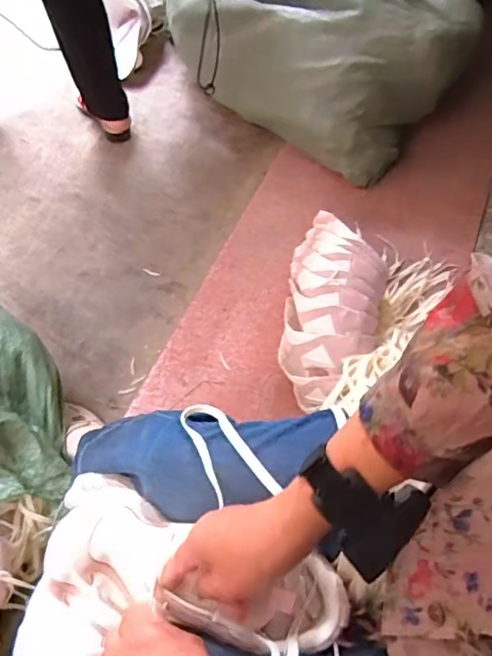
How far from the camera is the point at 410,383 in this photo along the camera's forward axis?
32.2cm

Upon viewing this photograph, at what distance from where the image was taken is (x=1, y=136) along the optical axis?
131.3cm

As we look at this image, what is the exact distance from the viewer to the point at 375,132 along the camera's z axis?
1116 millimetres

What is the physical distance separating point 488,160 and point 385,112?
0.328 m

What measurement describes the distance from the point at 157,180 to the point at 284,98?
1.170ft

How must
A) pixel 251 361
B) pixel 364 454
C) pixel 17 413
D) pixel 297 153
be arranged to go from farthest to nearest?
1. pixel 297 153
2. pixel 251 361
3. pixel 17 413
4. pixel 364 454

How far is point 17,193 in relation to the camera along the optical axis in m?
1.221

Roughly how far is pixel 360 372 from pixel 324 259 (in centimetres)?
21.5

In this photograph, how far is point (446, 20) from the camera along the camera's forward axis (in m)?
1.011

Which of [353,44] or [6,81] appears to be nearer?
[353,44]

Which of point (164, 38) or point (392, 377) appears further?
point (164, 38)

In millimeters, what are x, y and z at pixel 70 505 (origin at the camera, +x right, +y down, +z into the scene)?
(-203, 204, 620)

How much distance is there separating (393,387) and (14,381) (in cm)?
64.6

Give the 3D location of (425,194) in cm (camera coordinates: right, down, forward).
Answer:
(42.4, -31.7, 117.8)

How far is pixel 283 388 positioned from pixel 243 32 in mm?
766

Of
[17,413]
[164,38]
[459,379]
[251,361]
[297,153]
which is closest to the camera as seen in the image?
[459,379]

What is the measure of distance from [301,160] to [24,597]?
1.003 metres

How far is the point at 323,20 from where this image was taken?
3.322 feet

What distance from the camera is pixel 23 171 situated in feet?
4.101

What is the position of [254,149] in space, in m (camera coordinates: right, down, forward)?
(0.021, -0.456, 1.270)

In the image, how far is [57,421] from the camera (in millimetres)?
827

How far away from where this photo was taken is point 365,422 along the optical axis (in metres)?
0.334

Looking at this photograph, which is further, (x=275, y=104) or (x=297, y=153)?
(x=297, y=153)
